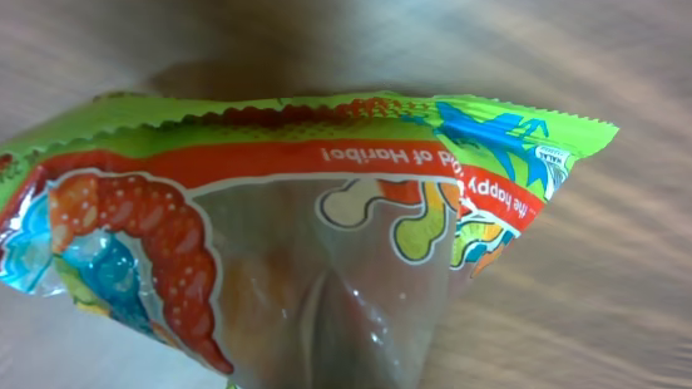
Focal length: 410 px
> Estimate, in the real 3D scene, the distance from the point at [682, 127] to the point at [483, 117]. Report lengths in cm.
That's roughly 6.6 centimeters.
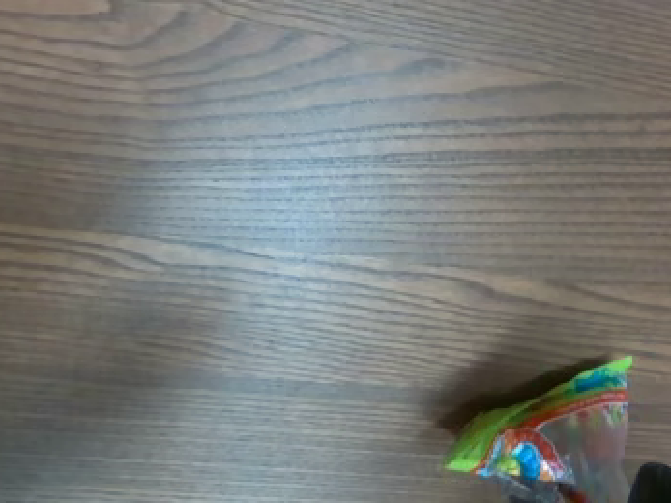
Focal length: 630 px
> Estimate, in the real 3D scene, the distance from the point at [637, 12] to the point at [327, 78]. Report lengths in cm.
That's roughly 20.4 centimeters.
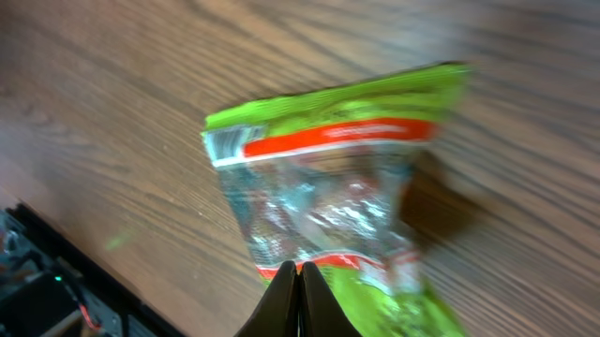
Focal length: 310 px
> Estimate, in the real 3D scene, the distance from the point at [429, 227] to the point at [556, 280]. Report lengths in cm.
That's roughly 5.8 centimeters.
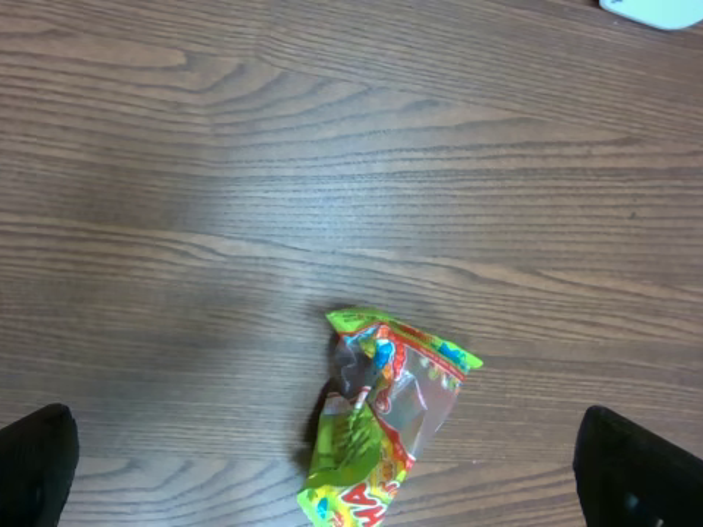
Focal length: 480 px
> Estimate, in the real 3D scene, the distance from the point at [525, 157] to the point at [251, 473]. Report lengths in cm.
That's roughly 32.4 centimeters.
